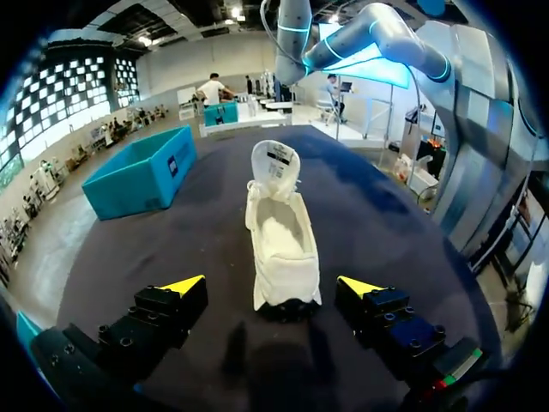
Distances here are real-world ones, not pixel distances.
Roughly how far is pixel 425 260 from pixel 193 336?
417mm

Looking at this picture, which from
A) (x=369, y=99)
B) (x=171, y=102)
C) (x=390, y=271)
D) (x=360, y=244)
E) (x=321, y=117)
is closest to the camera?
(x=390, y=271)

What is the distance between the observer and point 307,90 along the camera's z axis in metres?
4.480

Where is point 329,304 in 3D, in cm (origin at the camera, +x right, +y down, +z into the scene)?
(8.1, 13.3, 22.4)

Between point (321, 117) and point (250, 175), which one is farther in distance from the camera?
point (321, 117)

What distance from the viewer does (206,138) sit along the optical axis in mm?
890

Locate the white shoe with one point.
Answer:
(279, 232)

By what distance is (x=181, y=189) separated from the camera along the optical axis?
48.3 cm

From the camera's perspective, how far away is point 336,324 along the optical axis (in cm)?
19.9

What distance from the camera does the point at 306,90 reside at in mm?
4523

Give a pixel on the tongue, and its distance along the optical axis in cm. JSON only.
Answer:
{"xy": [274, 162], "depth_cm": 24.8}

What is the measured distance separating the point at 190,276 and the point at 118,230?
29.4 centimetres

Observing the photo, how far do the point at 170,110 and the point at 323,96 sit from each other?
5.976m

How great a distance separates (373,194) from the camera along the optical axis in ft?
1.376

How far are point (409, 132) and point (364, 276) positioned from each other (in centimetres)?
299.0

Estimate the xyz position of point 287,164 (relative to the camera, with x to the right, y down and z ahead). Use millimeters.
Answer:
(20, -62, 240)

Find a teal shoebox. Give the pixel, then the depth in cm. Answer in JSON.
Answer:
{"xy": [142, 172], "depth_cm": 33.8}

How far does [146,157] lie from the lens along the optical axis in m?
0.640

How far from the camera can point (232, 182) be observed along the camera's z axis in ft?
1.616

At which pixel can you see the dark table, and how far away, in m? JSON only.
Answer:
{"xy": [385, 215], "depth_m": 0.357}

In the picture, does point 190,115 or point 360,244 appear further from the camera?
point 190,115
